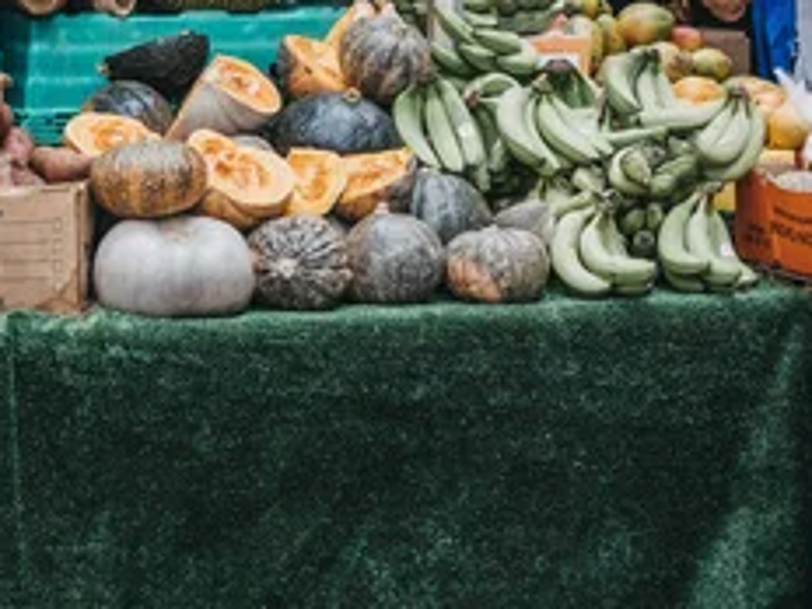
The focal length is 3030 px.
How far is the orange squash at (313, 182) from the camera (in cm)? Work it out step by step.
Endpoints: (316, 149), (316, 215)
Actual span: about 12.5 cm
Span in the image = 215 - 149 = 66 px
Depth = focal length * actual span / span in the image = 3030 * 12.5 / 66 = 573.9 cm
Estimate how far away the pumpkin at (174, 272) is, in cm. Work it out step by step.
Endpoints: (92, 266), (255, 266)
Actual span: about 28.6 cm
Span in the image = 255 - 92 = 163 px
Depth = focal length * actual span / span in the image = 3030 * 28.6 / 163 = 531.6 cm
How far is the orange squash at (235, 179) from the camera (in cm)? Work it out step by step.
Endpoints: (186, 141), (286, 212)
Actual span: about 22.6 cm
Span in the image = sqrt((286 - 186)^2 + (212 - 141)^2) = 123 px
Depth = focal length * actual span / span in the image = 3030 * 22.6 / 123 = 556.7 cm
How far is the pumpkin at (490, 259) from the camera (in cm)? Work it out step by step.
Endpoints: (445, 264), (550, 264)
Actual span: about 18.9 cm
Span in the image = 550 - 445 = 105 px
Depth = focal length * actual span / span in the image = 3030 * 18.9 / 105 = 545.4 cm
